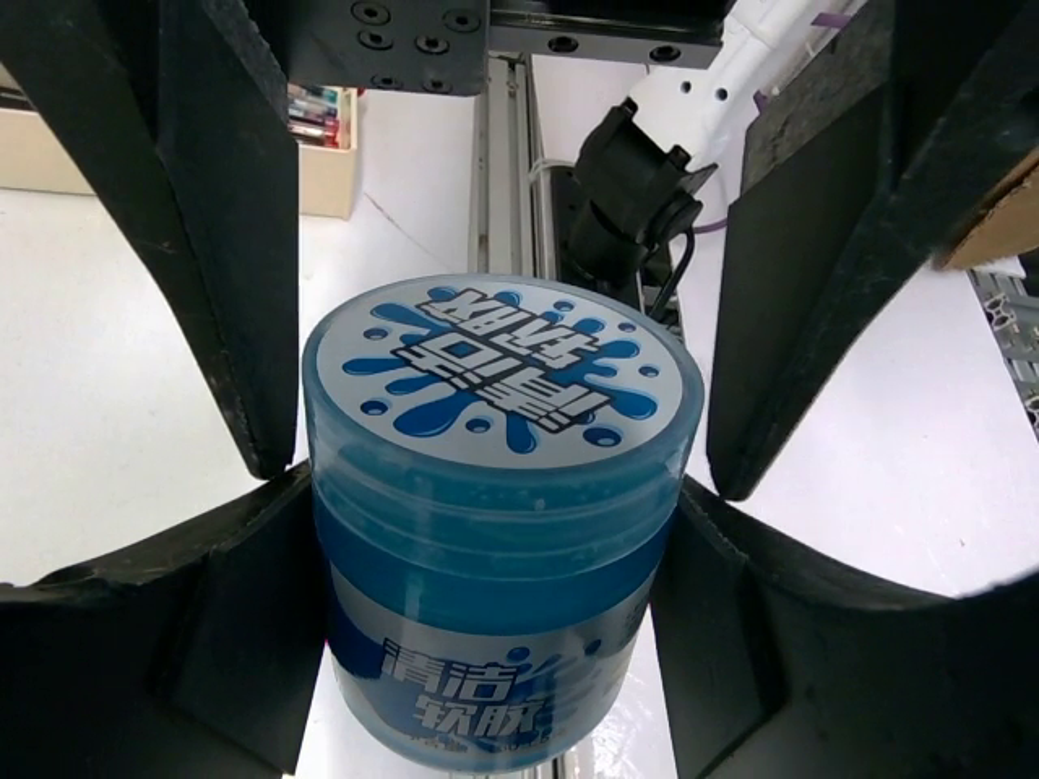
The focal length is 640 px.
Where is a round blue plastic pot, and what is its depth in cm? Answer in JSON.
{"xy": [504, 421], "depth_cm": 9.0}
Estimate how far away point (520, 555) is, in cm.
8.6
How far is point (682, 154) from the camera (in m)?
0.396
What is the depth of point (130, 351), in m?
0.404
